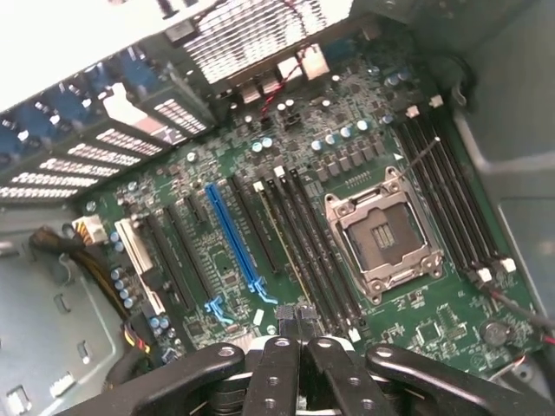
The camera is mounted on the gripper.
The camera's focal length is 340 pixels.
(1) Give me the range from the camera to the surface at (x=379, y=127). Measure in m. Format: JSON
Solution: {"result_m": 0.288}
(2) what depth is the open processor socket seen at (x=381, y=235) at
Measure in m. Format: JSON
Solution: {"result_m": 0.289}
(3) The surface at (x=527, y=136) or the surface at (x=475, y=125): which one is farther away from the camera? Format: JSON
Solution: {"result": "surface at (x=475, y=125)"}
